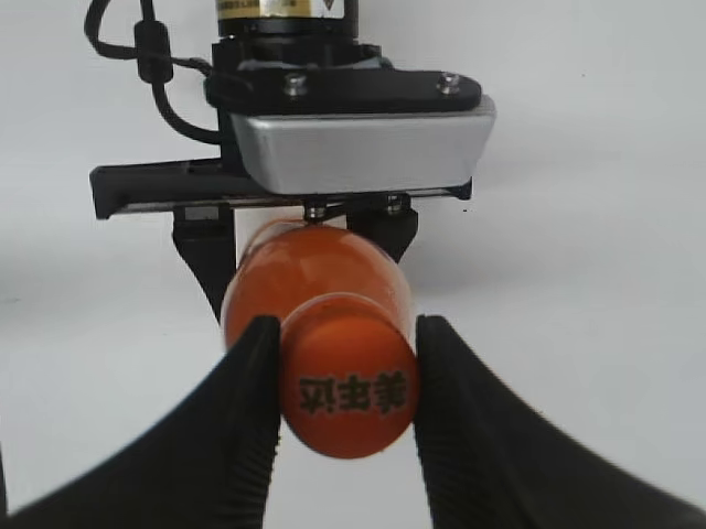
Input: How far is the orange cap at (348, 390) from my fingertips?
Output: 1.6 cm
